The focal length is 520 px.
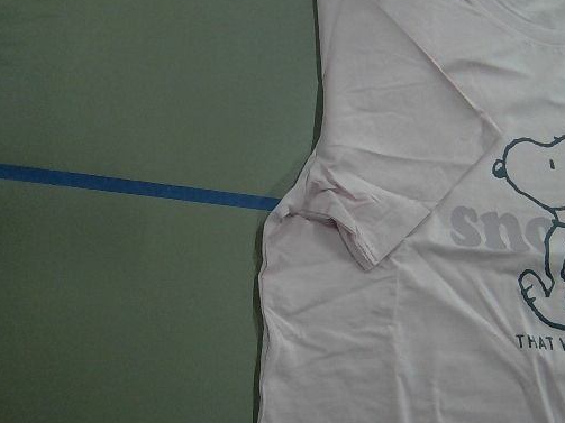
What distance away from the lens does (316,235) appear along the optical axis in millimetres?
380

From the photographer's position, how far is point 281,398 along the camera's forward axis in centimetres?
34.5

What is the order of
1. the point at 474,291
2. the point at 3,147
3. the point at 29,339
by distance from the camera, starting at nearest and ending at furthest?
the point at 29,339, the point at 3,147, the point at 474,291

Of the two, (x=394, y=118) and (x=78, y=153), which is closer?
(x=78, y=153)

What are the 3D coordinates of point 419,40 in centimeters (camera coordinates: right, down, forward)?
(11.7, -14.6, 44.5)

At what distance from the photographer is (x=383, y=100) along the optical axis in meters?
0.422

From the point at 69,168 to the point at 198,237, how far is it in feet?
0.318

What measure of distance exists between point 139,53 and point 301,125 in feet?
0.425

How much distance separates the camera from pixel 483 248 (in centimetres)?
40.4

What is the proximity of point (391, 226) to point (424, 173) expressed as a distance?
0.055 meters

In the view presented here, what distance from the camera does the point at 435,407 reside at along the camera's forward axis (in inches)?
14.29

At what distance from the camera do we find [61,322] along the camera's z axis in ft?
1.085

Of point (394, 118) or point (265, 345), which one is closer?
point (265, 345)

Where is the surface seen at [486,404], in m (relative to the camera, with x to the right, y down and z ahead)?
(0.148, 0.140, 0.372)

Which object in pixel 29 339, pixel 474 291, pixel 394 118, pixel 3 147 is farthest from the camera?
pixel 394 118

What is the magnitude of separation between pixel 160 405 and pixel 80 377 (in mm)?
52

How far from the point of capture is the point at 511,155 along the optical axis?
43.4 centimetres

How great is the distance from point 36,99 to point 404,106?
0.275 meters

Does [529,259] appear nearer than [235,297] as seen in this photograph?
No

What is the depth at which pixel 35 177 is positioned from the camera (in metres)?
0.351

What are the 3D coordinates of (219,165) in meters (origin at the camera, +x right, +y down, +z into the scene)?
(-0.045, -0.033, 0.379)

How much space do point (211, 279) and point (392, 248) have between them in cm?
13.5

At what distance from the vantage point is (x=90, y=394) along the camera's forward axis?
1.062ft
